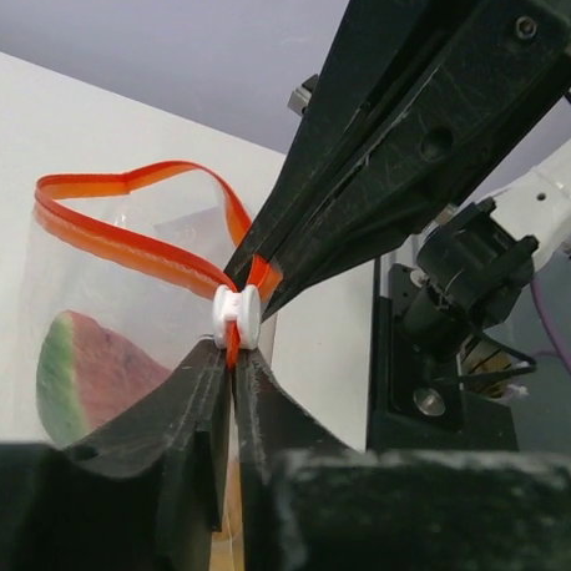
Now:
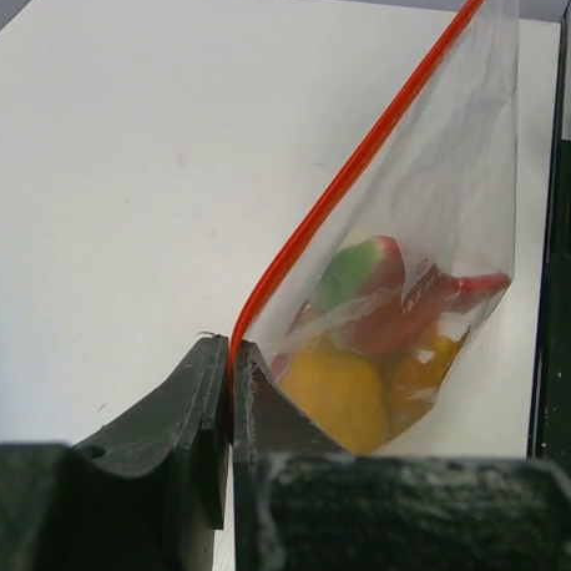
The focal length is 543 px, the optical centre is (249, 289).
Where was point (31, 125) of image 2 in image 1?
out of view
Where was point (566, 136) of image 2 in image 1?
[383, 293]
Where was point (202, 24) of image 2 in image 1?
[38, 107]
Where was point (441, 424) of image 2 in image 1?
out of view
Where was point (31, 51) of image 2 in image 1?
out of view
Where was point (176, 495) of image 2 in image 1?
on the gripper
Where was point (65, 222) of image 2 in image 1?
out of view
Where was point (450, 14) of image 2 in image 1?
[287, 158]
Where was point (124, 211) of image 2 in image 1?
out of view
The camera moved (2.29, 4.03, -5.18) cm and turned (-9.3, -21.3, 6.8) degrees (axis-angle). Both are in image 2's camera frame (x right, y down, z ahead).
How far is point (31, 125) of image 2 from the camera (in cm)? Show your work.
Match in image 1: out of view, so can't triangulate
Depth by eye ~ 61.0 cm
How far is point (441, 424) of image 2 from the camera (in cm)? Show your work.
Match in image 1: out of view, so can't triangulate
Depth by eye ~ 38.4 cm
